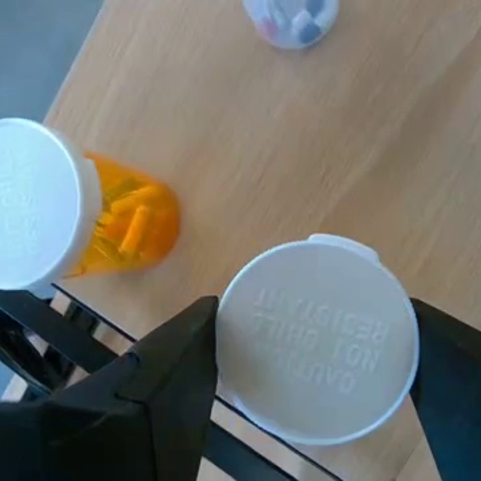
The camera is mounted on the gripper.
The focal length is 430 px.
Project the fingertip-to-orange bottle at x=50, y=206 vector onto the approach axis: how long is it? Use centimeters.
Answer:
0.6 cm
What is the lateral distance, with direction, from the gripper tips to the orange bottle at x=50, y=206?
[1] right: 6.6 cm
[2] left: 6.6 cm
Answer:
2
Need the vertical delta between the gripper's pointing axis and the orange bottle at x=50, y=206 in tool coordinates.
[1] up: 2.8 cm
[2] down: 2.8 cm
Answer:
1
